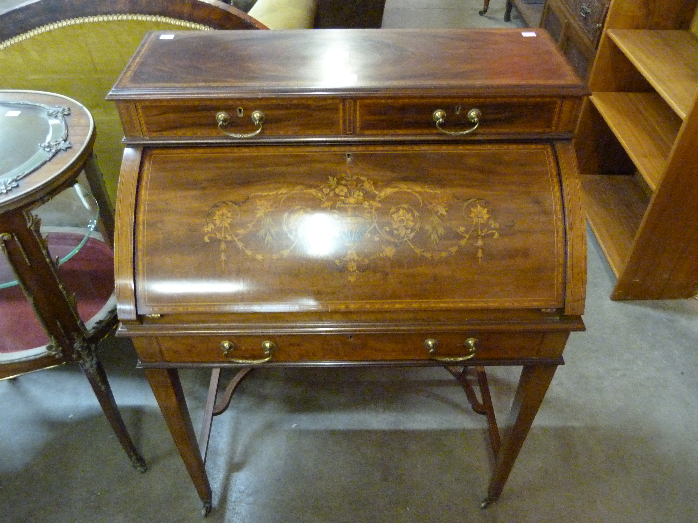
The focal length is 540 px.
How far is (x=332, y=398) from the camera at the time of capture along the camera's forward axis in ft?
6.23

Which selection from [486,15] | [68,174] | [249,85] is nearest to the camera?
[249,85]

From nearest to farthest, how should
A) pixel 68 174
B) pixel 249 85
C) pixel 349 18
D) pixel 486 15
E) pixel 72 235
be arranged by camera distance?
1. pixel 249 85
2. pixel 68 174
3. pixel 72 235
4. pixel 349 18
5. pixel 486 15

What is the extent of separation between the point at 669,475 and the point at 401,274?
1.23 metres

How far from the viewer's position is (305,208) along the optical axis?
109cm

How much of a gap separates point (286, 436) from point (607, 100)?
194 centimetres

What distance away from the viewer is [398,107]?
3.49 ft

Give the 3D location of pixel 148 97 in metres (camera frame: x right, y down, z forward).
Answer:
(-0.38, -0.31, 1.03)

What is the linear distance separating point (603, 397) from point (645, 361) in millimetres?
264

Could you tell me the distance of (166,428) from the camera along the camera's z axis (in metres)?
1.79

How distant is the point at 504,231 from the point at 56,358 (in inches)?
46.8

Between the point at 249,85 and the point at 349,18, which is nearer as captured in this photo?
the point at 249,85

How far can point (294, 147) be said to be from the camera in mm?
1121

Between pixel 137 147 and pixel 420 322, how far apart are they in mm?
681

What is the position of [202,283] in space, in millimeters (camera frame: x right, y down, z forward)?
(-290, 44, 1068)

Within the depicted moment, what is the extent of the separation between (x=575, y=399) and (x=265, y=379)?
1095mm

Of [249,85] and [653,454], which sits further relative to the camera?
[653,454]

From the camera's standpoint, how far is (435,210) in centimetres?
109

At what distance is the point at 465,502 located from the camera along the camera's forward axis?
5.26 ft

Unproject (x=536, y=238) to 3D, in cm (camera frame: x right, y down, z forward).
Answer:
(37, -5, 107)

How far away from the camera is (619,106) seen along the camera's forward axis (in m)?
2.32

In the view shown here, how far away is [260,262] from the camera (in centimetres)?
107
